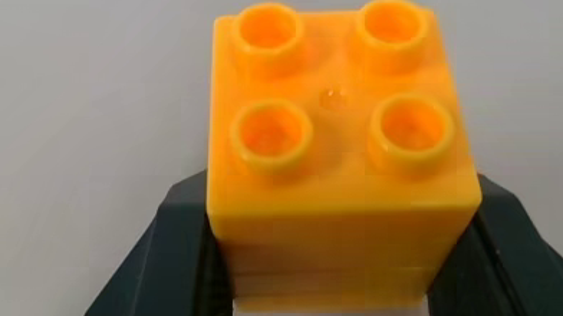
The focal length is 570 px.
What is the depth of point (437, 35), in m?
0.080
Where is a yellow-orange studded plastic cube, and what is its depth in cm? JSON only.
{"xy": [345, 191], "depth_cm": 6.8}
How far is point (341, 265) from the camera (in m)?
0.080
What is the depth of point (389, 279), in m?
0.084
